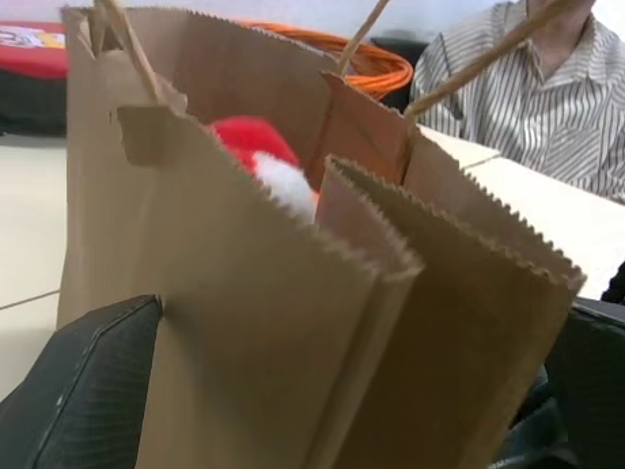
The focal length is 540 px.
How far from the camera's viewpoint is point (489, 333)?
0.073 meters

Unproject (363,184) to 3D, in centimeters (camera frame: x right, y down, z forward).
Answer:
(0.7, -0.7, 7.9)

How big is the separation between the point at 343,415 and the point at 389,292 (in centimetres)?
1.9

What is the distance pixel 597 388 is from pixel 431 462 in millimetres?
27

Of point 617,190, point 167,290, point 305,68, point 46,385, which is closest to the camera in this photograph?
point 46,385

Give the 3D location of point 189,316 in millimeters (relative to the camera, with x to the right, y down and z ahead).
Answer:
(-23, 15, 97)

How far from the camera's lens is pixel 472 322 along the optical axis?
0.239ft

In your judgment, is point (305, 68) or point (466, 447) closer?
point (466, 447)

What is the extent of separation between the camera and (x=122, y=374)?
0.249 feet

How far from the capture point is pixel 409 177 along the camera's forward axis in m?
0.145

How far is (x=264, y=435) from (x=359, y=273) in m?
0.033

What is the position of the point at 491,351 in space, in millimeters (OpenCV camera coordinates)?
(24, 16, 73)

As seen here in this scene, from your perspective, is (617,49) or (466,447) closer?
(466,447)

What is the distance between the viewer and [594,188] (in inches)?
38.11

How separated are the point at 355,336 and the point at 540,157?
972 millimetres

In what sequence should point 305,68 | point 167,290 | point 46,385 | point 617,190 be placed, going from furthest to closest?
point 617,190, point 305,68, point 167,290, point 46,385

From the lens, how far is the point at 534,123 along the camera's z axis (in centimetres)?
94.9

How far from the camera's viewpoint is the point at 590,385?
0.080 m

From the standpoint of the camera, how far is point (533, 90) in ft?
3.109

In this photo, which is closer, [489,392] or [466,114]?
[489,392]

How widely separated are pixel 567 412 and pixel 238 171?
0.064 meters

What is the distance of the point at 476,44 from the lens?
97.0 cm
